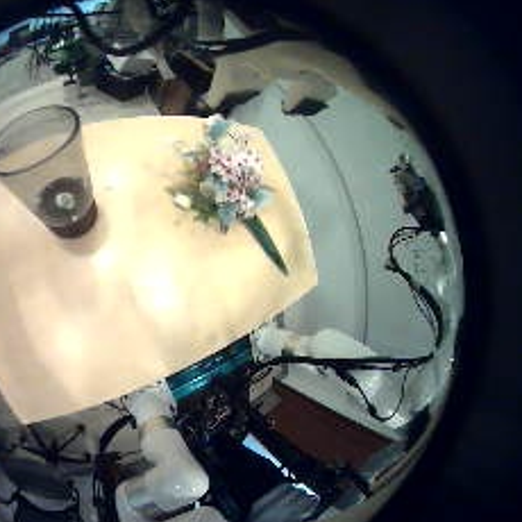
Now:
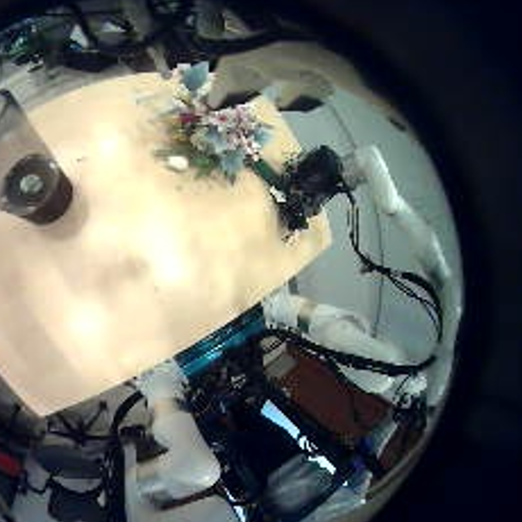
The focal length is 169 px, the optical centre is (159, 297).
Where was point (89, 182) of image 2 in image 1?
[111, 209]
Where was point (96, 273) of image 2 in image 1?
[104, 292]
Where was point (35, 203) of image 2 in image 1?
[66, 218]
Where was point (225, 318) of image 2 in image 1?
[214, 348]
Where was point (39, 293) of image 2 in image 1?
[47, 302]
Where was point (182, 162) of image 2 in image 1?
[187, 202]
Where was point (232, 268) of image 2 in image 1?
[224, 301]
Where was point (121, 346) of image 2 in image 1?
[116, 362]
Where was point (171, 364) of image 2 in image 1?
[162, 385]
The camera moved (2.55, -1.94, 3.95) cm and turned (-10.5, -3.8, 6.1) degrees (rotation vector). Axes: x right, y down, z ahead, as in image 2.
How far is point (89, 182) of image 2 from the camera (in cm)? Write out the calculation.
Match in image 1: (111, 209)
Lens distortion: too large to triangulate
Estimated depth ~ 29.4 cm
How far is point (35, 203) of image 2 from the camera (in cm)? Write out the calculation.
Match in image 1: (66, 218)
Lens distortion: too large to triangulate
Estimated depth ~ 19.7 cm
